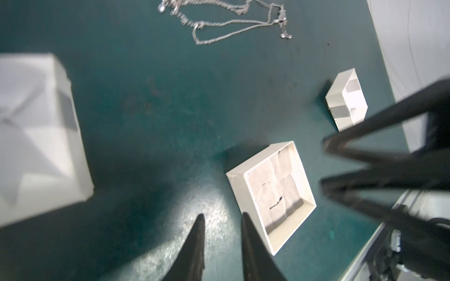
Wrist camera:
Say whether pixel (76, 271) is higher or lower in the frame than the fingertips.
In the frame, pixel (76, 271) appears lower than the fingertips.
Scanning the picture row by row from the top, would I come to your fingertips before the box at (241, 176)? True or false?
False.
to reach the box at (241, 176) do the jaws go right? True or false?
True
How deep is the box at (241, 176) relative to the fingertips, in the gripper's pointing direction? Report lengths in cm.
Around 4.3 cm to go.
